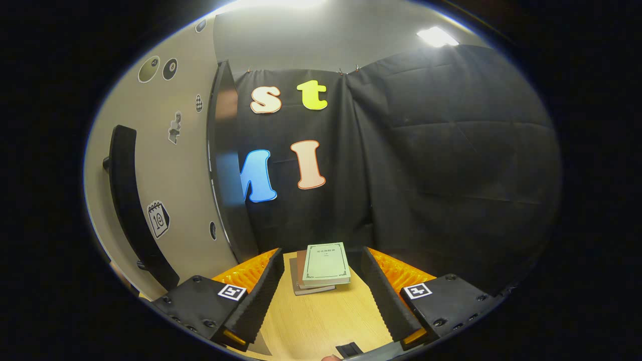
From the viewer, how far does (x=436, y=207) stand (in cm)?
58.5

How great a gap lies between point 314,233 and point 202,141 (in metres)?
0.733

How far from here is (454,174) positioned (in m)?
0.504

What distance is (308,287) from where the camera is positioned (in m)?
0.436

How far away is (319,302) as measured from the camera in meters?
0.382

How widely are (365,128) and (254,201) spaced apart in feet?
2.428

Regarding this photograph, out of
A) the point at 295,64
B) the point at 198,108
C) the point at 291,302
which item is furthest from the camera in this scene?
the point at 295,64

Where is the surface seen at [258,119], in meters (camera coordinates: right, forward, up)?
(-0.345, 0.752, 0.396)

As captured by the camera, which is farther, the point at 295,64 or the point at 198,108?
the point at 295,64

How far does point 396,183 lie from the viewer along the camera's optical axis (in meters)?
0.755

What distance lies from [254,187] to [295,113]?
0.515 m

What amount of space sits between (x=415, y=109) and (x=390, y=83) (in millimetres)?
235

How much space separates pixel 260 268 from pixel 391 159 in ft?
2.621

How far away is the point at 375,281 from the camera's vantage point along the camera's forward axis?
0.304 feet

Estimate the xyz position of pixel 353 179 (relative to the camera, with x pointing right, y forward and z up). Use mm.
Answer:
(171, 853, 30)

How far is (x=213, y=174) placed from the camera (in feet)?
0.973

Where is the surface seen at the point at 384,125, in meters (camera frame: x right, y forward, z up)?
(0.326, 0.741, 0.351)

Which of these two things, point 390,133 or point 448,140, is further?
point 390,133

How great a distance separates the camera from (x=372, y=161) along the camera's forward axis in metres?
0.795

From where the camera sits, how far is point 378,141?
0.780m

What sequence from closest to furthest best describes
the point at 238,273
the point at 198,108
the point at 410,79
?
the point at 238,273 < the point at 198,108 < the point at 410,79

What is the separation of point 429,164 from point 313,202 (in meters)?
0.613
